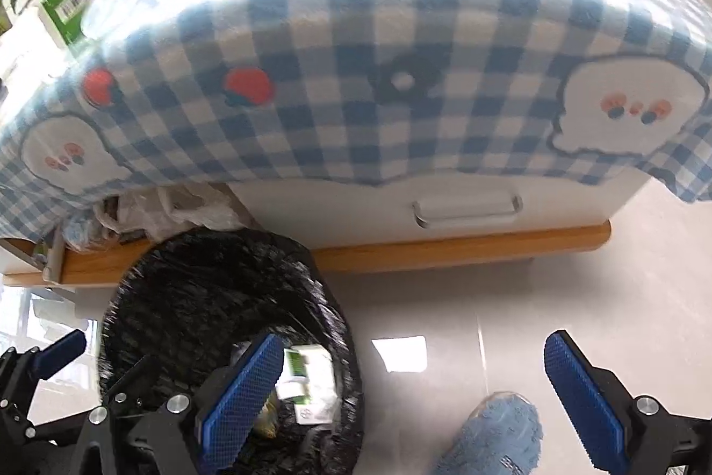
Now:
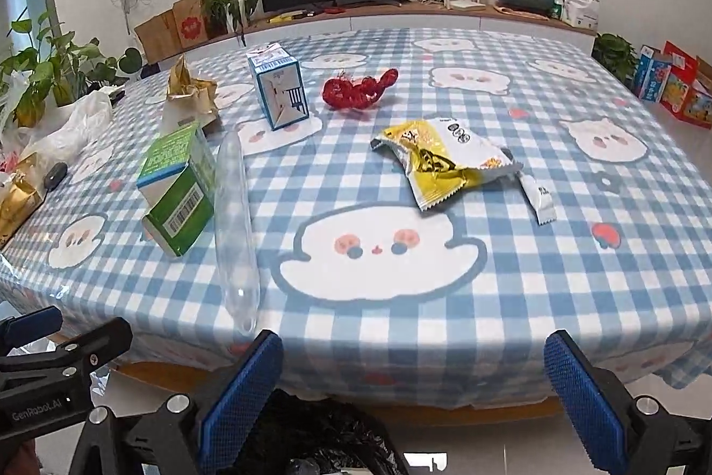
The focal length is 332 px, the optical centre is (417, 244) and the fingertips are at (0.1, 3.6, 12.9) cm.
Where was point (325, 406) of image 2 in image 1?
[242, 238]
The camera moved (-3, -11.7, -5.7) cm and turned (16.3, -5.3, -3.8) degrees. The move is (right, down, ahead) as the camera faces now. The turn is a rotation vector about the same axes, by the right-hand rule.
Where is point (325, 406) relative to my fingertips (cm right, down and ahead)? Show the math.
Same point in image 1: (242, 238)
Lens distortion: too large to triangulate
Estimated depth ≈ 32.6 cm
Right of the camera ≈ -10.2 cm
Down from the camera ≈ 18.0 cm
Offset = (right, down, depth) − fingertips = (-10.2, 18.0, 32.6) − (0.1, 3.6, 12.9) = (-10.3, 14.4, 19.7) cm
Would closing now pinch that exact spot? no
